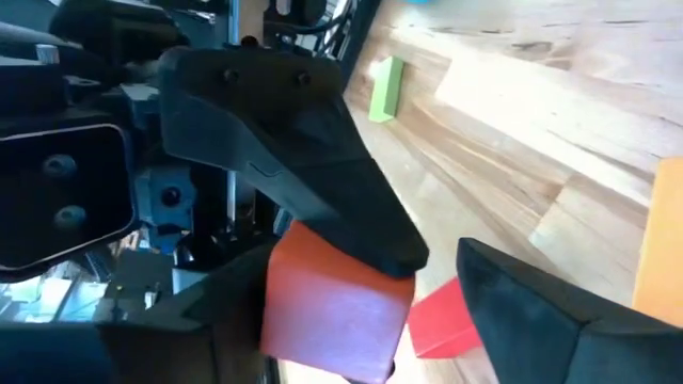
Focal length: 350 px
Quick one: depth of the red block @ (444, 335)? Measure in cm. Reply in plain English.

Its depth is about 18.9 centimetres.

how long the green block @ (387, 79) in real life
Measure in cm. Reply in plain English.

I'd say 6.4 centimetres.

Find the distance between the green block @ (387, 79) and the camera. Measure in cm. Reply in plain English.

The green block @ (387, 79) sits about 34.1 centimetres away.

